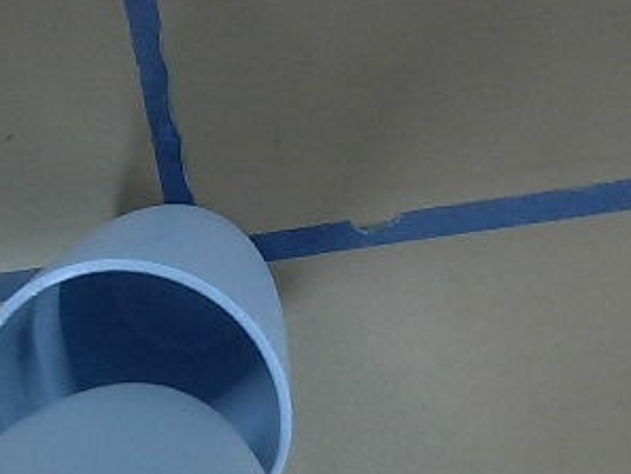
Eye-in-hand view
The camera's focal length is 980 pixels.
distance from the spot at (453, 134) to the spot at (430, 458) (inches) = 4.5
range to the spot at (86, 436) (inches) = 6.2
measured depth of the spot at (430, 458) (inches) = 13.5
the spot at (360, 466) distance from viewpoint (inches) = 13.6
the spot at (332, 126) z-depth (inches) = 12.3
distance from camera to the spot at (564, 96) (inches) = 12.1
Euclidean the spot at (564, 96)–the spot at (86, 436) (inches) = 8.0
